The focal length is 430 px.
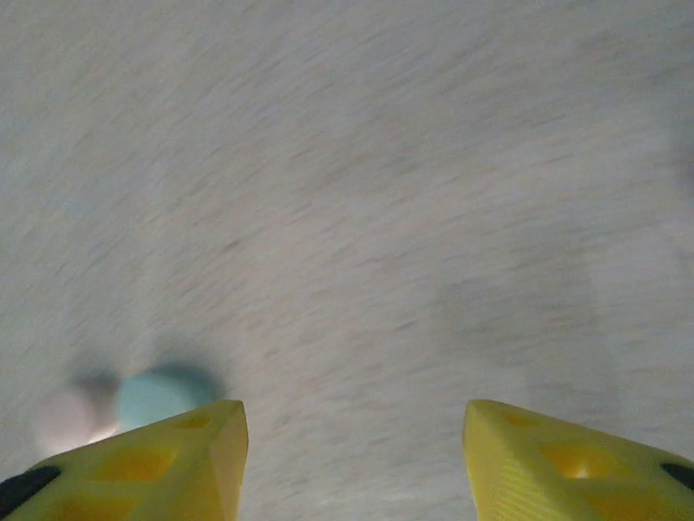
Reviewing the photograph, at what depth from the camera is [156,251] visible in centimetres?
24.9

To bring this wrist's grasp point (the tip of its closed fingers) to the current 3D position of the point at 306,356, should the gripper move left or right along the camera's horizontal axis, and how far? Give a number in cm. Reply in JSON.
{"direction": "left", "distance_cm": 2.2}

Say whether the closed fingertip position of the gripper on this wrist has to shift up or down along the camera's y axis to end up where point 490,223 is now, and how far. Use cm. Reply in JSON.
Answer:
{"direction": "up", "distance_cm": 5.2}

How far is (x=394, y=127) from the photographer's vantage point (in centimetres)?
18.8

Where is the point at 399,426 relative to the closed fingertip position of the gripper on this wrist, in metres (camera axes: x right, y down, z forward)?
(0.022, 0.039, 0.100)

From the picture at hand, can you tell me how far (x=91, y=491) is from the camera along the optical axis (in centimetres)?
5.8

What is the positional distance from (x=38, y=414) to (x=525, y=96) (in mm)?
321

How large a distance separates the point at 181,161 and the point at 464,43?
6.28 inches

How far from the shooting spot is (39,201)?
0.958ft

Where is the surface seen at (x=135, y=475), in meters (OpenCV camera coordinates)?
(-0.037, 0.036, 0.072)

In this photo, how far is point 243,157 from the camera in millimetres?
221

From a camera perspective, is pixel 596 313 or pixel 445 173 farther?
pixel 445 173

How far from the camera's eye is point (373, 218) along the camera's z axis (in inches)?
7.64

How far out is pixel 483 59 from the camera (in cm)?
17.2

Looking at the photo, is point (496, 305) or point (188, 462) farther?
point (496, 305)

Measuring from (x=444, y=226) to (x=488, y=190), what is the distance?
23 millimetres

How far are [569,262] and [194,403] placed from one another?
7.43 inches

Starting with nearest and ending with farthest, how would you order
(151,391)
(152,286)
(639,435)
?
(639,435) → (151,391) → (152,286)

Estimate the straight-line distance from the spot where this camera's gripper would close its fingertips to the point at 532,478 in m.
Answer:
0.04

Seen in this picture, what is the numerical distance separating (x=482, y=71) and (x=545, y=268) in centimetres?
8.4

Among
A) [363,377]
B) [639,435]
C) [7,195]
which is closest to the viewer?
[639,435]

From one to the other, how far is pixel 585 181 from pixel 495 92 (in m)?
0.05

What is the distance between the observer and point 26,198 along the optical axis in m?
0.30

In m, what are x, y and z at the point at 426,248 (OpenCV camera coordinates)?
(0.034, -0.007, 0.185)

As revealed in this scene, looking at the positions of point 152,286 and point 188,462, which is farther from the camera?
point 152,286

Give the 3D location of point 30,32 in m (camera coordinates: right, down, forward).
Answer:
(-0.217, -0.159, 0.288)

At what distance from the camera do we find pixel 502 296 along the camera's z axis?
0.17 metres
